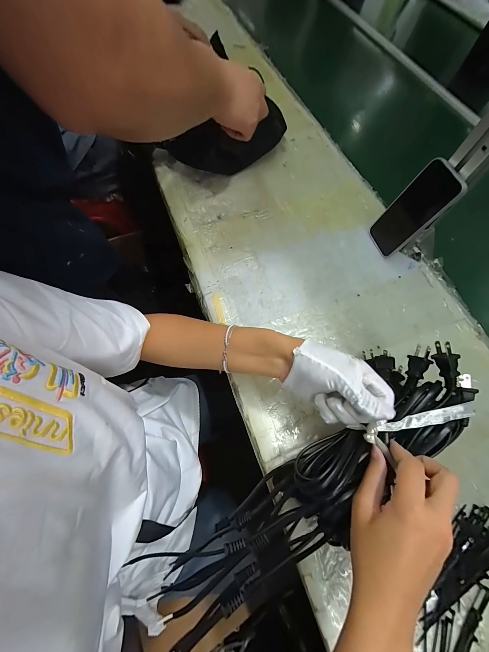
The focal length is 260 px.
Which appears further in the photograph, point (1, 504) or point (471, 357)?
point (471, 357)

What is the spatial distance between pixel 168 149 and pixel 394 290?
51.2 cm

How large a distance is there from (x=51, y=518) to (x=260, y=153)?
652mm

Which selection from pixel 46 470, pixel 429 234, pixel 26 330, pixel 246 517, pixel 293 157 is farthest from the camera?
pixel 293 157

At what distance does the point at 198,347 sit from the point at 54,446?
17.9 cm

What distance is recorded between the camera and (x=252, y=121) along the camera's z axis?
1.452 feet

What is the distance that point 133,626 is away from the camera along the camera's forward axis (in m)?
0.621

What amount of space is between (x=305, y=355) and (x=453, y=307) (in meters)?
0.350

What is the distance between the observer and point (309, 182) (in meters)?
0.559

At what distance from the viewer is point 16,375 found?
0.616 feet

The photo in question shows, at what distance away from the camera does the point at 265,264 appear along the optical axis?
0.463m

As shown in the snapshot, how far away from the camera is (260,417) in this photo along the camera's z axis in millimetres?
359

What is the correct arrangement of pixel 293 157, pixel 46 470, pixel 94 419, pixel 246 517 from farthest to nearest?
1. pixel 293 157
2. pixel 246 517
3. pixel 94 419
4. pixel 46 470

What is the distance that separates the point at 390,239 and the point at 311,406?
0.329 m

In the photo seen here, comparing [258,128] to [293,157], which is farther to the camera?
[293,157]

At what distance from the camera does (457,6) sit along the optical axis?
38.28 inches

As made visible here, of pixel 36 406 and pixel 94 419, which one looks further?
pixel 94 419

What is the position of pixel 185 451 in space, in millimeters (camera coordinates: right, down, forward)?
(-111, 235, 486)

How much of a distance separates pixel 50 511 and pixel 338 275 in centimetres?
47.0

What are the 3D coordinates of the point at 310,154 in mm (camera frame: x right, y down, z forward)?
(154, -398, 600)

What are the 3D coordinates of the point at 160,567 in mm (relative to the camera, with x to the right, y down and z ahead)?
(-131, 377, 402)

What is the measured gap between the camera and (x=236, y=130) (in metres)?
0.432

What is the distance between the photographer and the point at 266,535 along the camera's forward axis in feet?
0.910
